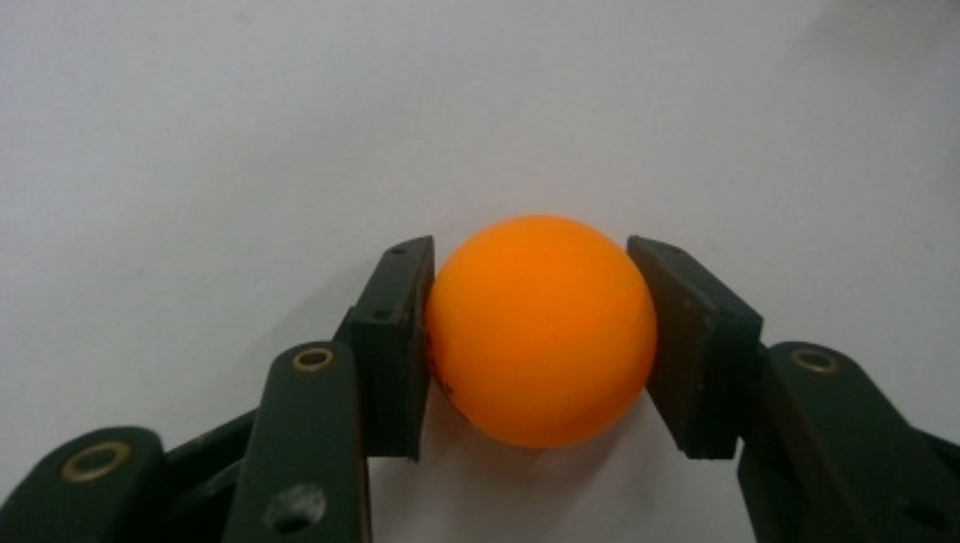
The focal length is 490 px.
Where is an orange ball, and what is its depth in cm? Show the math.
Pixel: (542, 317)
Edge pixels: (526, 219), (559, 445)
Apparent size = sqrt((559 - 526)**2 + (445 - 219)**2) = 228 px
True size ~ 3.7 cm
Depth = focal length * true size / apparent size = 490 * 3.7 / 228 = 8.0 cm
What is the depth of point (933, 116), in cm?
15.2
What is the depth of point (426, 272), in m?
0.092
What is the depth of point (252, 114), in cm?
13.0
